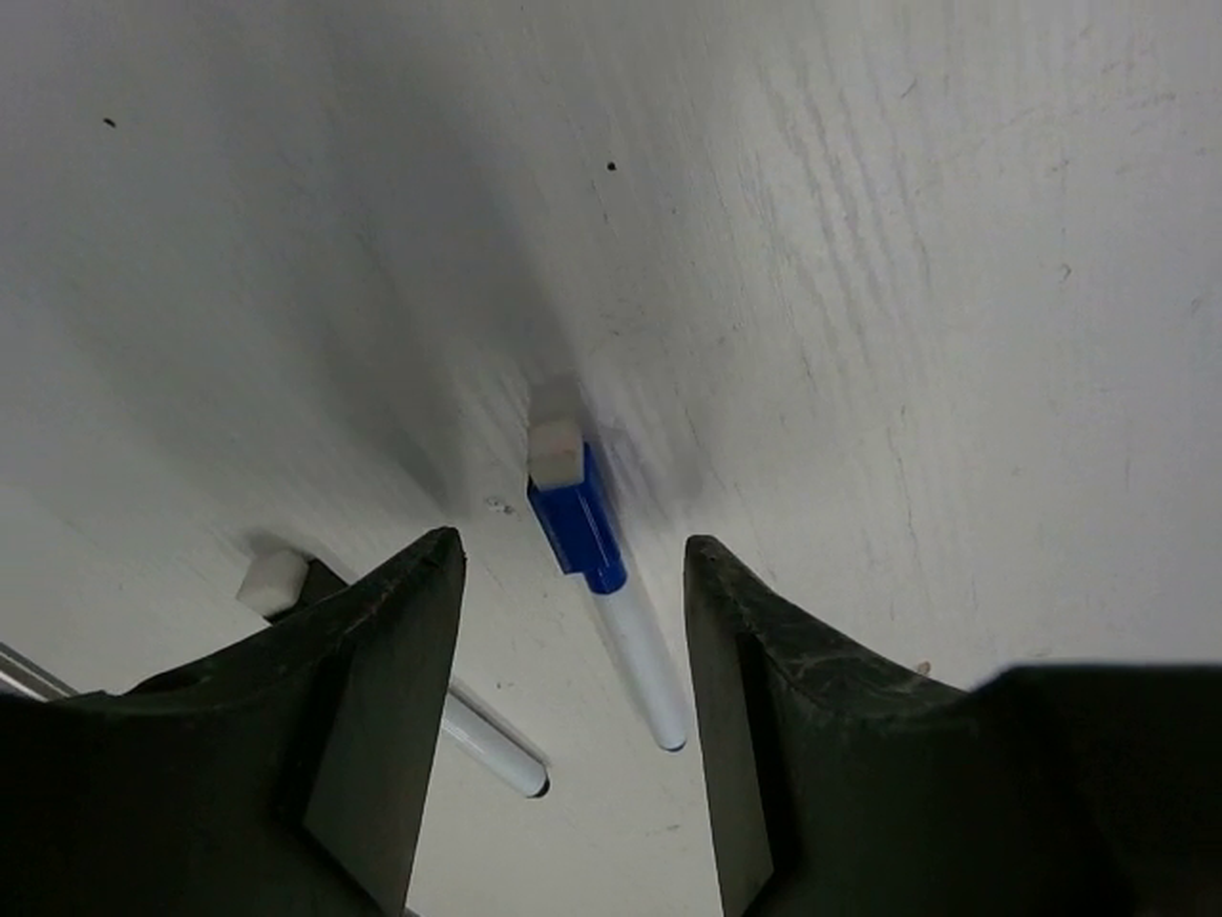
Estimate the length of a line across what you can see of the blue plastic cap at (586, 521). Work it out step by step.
Real span ≈ 1.3 cm
Endpoints: (545, 534), (609, 515)
Apparent span = sqrt((609 - 545)^2 + (534 - 515)^2) = 67 px
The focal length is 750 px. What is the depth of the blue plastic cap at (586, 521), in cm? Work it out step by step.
Distance = focal length * real span / apparent span = 750 * 1.3 / 67 = 14.6 cm
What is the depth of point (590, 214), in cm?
11.7
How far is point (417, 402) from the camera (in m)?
0.139
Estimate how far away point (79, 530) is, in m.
0.160
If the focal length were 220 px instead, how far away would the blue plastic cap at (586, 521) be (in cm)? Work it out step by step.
Distance = focal length * real span / apparent span = 220 * 1.3 / 67 = 4.3 cm
